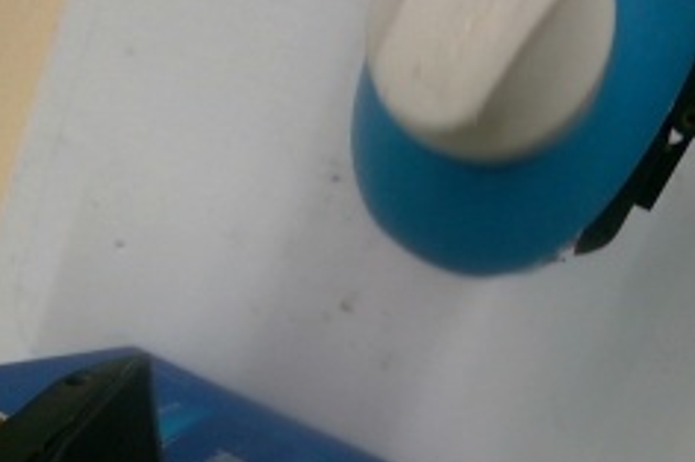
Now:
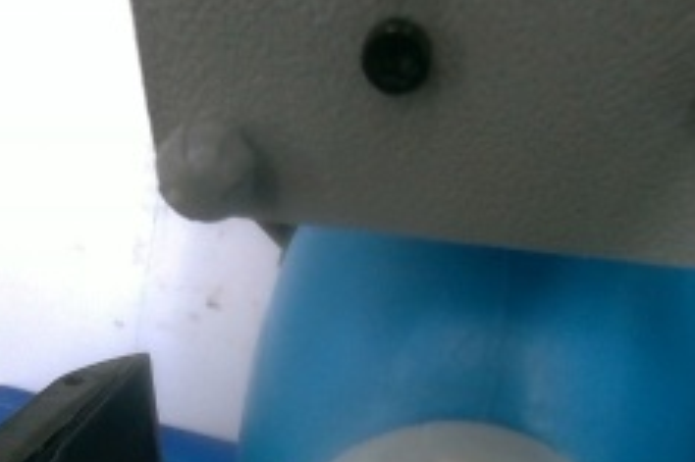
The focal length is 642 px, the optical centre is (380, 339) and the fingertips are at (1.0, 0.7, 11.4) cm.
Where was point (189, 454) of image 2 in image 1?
[305, 444]
